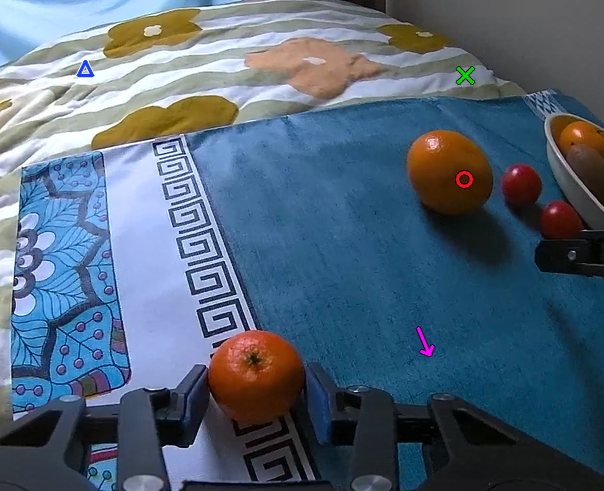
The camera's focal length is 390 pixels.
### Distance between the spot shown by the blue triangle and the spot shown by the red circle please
~918 mm

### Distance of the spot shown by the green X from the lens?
~793 mm

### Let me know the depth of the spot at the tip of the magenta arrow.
~179 mm

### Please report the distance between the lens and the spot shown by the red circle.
~215 mm

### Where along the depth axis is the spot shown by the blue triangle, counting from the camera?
~771 mm

